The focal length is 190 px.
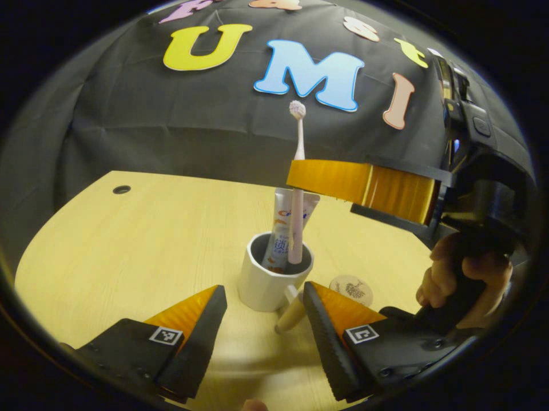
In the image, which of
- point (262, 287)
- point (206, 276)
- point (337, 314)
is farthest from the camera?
point (206, 276)

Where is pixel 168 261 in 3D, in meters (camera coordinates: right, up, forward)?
(-0.187, -0.113, 0.273)

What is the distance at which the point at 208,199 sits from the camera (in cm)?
51.2

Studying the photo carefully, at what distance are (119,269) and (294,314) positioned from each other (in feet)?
0.970

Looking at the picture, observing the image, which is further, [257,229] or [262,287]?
[257,229]

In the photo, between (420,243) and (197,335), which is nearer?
(197,335)

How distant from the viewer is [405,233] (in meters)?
0.625

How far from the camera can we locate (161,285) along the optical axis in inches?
8.84

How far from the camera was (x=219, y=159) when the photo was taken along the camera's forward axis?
647 mm

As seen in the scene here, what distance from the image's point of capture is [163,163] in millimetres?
615

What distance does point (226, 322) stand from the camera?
0.204 meters

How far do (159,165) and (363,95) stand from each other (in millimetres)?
898

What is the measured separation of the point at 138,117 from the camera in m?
0.494

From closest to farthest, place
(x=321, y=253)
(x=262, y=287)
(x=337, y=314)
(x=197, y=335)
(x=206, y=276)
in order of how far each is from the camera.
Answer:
(x=197, y=335) < (x=337, y=314) < (x=262, y=287) < (x=206, y=276) < (x=321, y=253)

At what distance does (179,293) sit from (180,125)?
2.062 ft

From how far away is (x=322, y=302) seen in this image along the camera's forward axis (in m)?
0.111

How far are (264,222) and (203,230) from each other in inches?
6.27

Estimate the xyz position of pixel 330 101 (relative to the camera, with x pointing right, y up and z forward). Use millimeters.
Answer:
(220, 456, 575)

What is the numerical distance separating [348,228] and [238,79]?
0.701m

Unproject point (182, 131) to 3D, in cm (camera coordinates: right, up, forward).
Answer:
(-33.6, 31.8, 56.9)

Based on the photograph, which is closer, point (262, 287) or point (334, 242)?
point (262, 287)

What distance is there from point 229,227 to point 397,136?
0.823 meters

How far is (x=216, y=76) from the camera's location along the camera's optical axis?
0.478 meters
